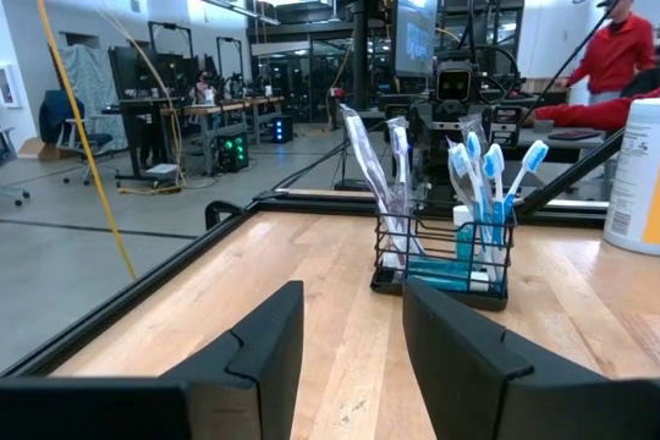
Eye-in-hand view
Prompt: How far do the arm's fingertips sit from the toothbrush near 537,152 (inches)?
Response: 15.6 inches, roughly.

